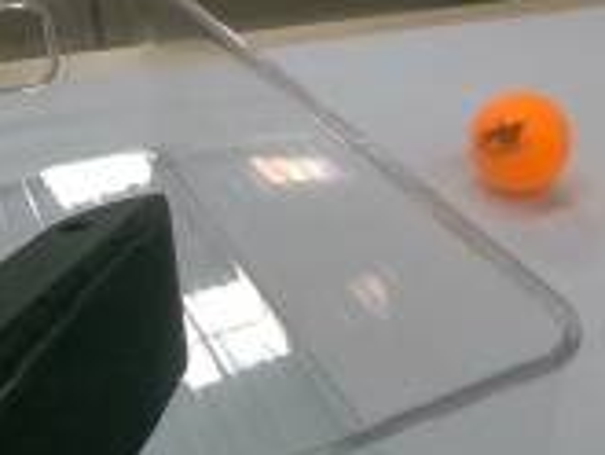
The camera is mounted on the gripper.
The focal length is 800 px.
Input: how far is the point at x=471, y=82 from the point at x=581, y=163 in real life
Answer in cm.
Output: About 10.7 cm, straight-line.
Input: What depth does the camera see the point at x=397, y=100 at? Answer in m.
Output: The depth is 0.401 m.
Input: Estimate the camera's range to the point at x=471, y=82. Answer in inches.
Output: 16.7 in.
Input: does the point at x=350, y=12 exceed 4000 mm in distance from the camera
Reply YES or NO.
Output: NO.
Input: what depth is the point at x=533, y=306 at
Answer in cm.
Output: Looks like 12.1 cm.
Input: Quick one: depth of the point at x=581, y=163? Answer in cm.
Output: It's roughly 33.4 cm from the lens.
